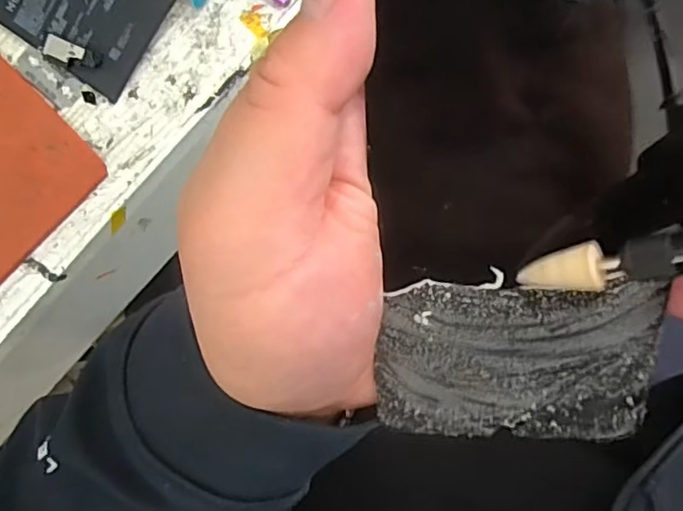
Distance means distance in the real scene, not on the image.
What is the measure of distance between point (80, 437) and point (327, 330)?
0.343 ft

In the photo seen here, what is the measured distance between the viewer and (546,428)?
16.9 centimetres

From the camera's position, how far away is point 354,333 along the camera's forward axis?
0.449 feet

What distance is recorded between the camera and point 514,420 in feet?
0.556

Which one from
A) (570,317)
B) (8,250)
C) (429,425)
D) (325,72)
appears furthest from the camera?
(8,250)

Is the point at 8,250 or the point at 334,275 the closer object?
the point at 334,275

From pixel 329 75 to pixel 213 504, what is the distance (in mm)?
135

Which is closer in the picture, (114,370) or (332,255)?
(332,255)

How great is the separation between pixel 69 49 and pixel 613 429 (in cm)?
31.0

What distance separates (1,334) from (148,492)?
0.193 m

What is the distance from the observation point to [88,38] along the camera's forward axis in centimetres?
31.4

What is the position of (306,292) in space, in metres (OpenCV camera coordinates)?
(-0.007, 0.008, 0.123)

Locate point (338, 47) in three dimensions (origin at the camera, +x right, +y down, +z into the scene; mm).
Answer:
(-1, -40, 112)

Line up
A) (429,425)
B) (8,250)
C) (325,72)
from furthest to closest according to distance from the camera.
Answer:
(8,250) → (429,425) → (325,72)

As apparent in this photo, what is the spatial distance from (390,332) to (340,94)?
0.226ft

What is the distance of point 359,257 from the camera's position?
5.18 inches

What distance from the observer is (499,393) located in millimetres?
165

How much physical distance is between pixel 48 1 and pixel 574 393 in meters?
0.324

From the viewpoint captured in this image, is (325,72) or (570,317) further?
(570,317)

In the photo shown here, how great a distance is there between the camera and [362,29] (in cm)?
11.4

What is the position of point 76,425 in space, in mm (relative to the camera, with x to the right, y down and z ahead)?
(-83, 53, 187)

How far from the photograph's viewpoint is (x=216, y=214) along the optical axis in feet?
0.393

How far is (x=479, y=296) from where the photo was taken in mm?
152
